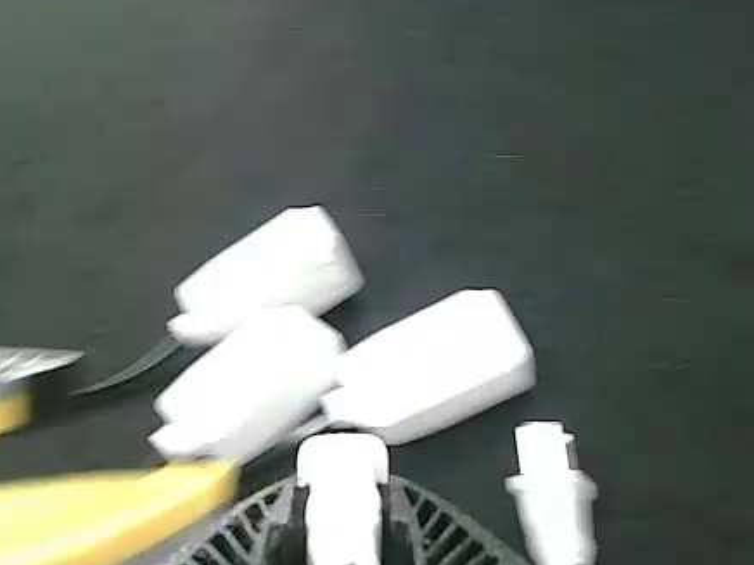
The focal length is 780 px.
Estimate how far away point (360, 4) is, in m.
0.341
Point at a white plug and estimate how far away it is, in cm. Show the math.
Location: (293, 260)
Endpoints: (180, 340), (342, 237)
Size in the image = sqrt((342 - 180)^2 + (340 - 237)^2) = 192 px
Actual size ≈ 6.2 cm
Distance from the camera = focal length * actual size / size in the image = 780 * 6.2 / 192 = 25.2 cm
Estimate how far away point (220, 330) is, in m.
0.246
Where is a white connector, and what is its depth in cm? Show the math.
Location: (555, 493)
Endpoints: (525, 535), (590, 513)
Size in the image = sqrt((590 - 525)^2 + (535 - 513)^2) = 69 px
Actual size ≈ 1.8 cm
Distance from the camera = focal length * actual size / size in the image = 780 * 1.8 / 69 = 20.3 cm
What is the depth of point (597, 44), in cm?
30.1
